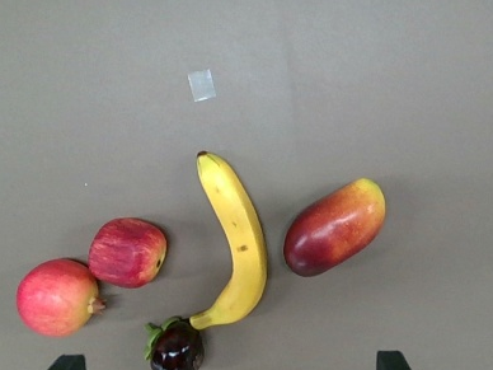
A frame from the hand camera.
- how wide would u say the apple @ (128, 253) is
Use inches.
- 2.8 in
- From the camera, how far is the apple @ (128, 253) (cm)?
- 48.2 cm
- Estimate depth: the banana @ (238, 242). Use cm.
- 50.5 cm
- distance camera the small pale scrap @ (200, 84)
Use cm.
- 52.2 cm
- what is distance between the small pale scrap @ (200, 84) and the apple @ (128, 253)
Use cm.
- 18.9 cm
